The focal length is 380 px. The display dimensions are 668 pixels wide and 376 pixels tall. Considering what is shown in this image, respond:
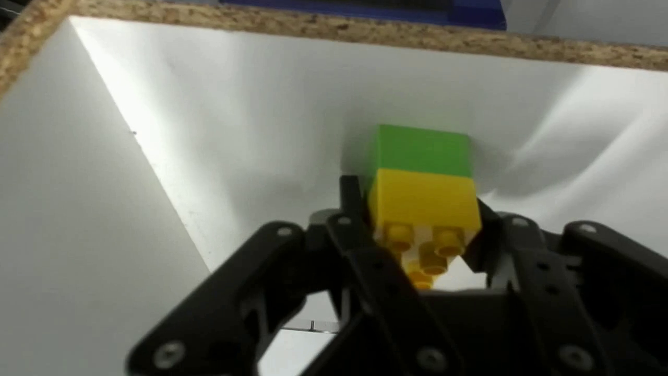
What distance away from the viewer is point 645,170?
152 mm

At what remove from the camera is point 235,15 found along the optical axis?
118 mm

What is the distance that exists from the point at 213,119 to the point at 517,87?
0.108 m

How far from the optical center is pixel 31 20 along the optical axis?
11.2cm

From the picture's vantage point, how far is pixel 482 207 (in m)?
0.139

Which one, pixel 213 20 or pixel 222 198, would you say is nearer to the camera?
pixel 213 20

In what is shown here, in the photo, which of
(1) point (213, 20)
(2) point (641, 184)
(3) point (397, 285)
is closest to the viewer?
(3) point (397, 285)

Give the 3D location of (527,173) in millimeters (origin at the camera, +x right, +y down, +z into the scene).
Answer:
(79, -7, 158)

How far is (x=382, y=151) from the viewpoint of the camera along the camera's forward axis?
13.7 centimetres

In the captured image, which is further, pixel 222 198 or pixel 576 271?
pixel 222 198

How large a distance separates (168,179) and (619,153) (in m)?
0.187

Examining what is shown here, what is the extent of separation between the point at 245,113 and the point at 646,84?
13.4 cm

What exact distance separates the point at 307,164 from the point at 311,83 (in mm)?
41

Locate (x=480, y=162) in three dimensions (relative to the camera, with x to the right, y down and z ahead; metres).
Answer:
(0.058, -0.011, 0.155)

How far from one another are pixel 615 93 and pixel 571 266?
0.195 feet

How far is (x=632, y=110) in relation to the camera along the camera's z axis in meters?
0.130

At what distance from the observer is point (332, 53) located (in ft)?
0.395

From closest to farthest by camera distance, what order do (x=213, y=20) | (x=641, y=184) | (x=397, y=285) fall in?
(x=397, y=285) < (x=213, y=20) < (x=641, y=184)

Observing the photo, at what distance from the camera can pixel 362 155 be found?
0.156 meters

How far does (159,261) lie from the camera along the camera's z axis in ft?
0.605

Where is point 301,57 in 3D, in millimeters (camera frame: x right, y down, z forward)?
(-11, -42, 122)

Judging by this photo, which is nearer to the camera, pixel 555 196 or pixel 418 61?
pixel 418 61
